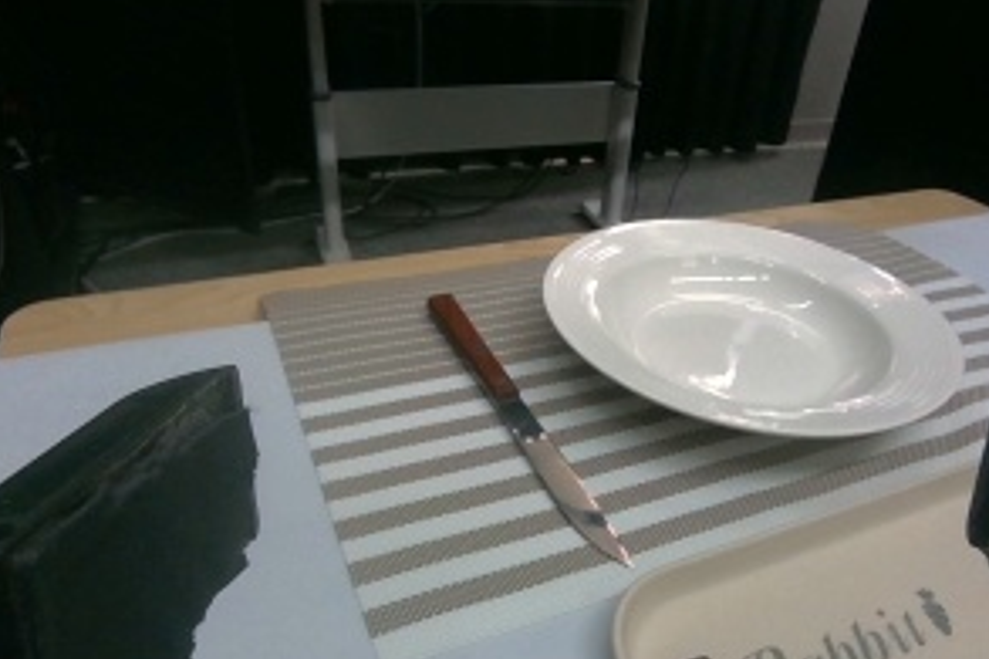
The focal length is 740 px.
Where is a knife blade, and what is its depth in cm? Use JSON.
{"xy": [555, 474], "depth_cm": 31.5}
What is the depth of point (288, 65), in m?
1.711
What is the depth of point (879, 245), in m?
0.550
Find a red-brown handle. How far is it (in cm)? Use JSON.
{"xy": [450, 319], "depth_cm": 40.0}
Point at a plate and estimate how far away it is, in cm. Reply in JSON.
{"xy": [764, 332], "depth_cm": 41.7}
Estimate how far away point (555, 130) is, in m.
1.871
